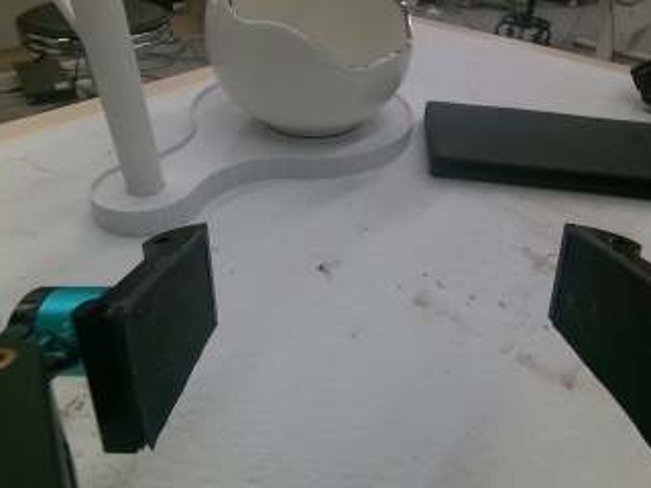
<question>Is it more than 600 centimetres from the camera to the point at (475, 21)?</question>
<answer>No</answer>
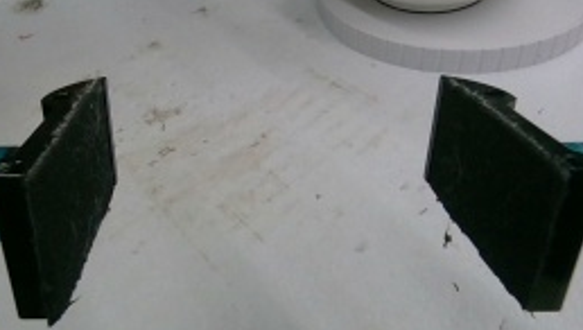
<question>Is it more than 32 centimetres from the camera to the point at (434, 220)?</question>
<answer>No</answer>
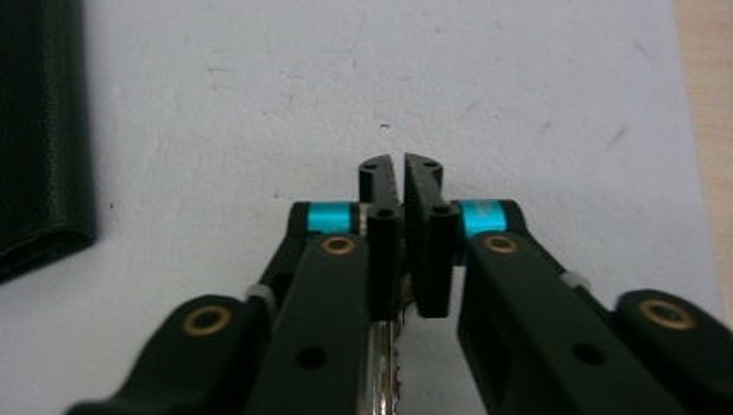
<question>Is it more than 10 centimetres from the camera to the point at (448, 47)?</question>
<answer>Yes</answer>
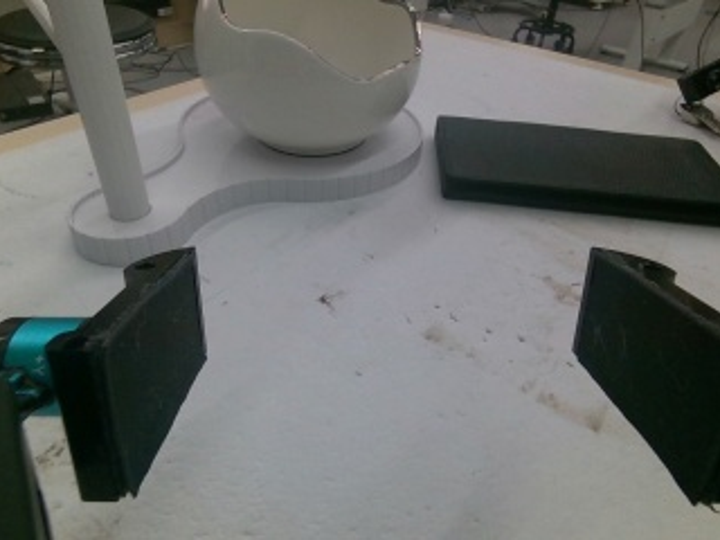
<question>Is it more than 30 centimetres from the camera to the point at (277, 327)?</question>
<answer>No</answer>
